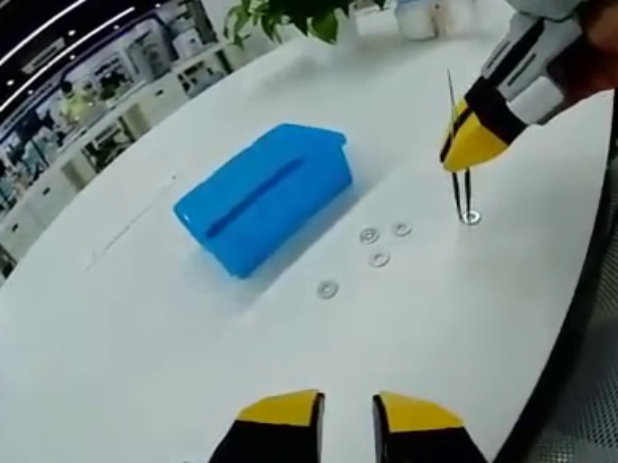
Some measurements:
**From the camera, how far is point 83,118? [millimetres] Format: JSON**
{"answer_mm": 3456}

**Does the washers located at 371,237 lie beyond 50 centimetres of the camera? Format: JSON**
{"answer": false}

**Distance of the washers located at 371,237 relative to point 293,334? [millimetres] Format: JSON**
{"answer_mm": 104}

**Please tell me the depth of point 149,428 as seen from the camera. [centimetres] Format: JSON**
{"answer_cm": 23}

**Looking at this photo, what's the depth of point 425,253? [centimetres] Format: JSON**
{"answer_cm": 25}

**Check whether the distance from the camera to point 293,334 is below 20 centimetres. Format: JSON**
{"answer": false}

